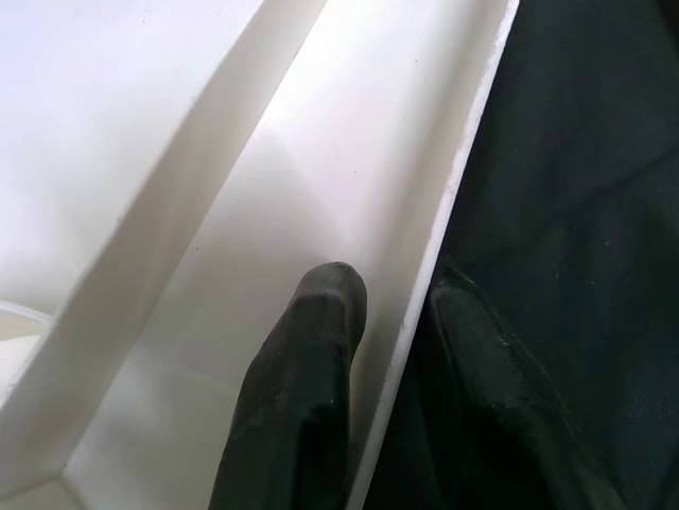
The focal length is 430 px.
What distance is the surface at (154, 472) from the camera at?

It's roughly 111 mm from the lens.

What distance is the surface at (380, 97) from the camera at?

It's roughly 152 mm from the lens.

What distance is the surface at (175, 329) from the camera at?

It's roughly 125 mm from the lens.

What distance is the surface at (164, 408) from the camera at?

It's roughly 117 mm from the lens.

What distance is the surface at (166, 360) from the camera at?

It's roughly 121 mm from the lens.

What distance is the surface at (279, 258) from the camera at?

It's roughly 131 mm from the lens.

